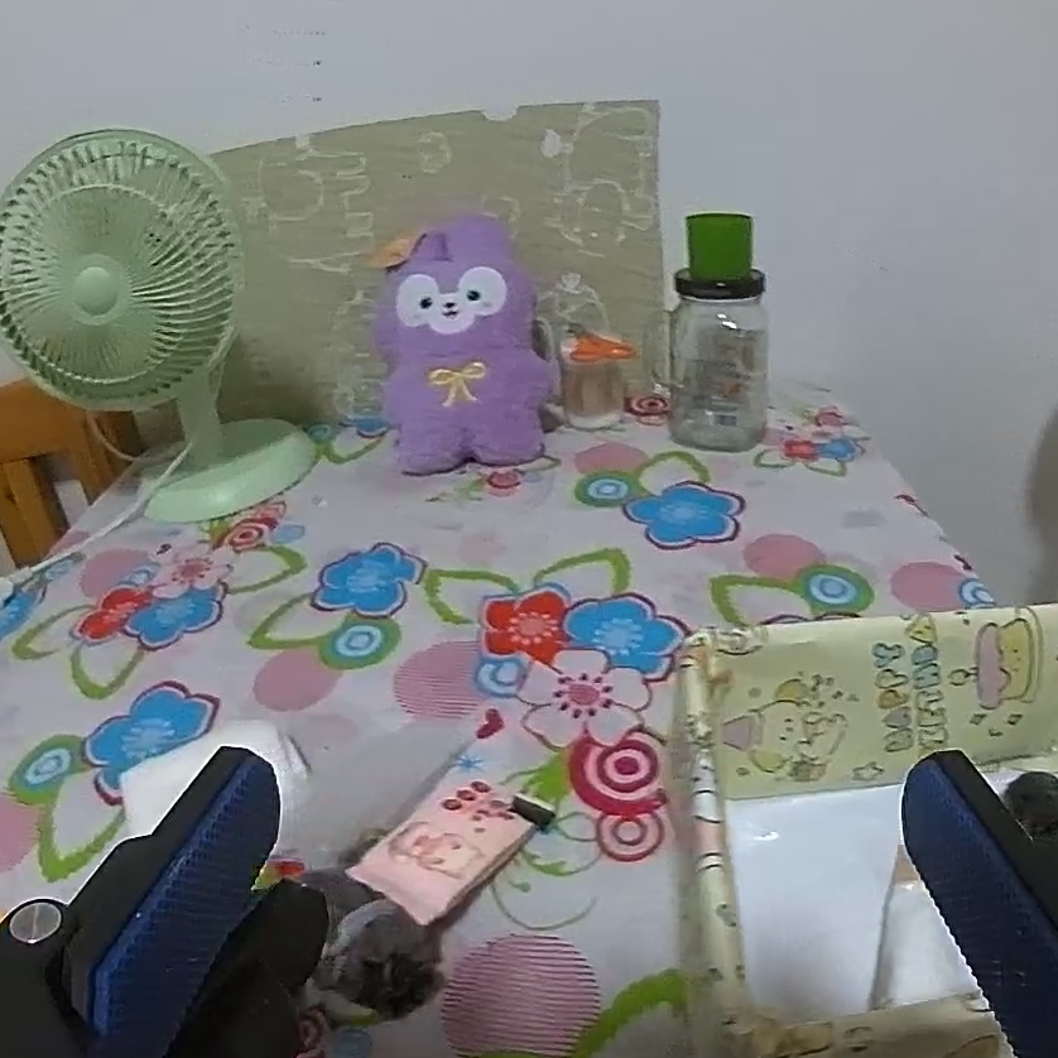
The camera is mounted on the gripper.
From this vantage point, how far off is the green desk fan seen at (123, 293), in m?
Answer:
0.453 m.
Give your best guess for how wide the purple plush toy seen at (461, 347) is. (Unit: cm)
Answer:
13.2 cm.
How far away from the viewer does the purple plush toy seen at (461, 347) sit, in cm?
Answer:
60.4 cm.
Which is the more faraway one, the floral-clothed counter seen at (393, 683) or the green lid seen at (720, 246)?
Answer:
The green lid.
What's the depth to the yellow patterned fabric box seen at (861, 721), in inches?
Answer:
11.3 in.
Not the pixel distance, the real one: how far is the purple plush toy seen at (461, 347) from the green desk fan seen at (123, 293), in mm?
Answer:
270 mm.
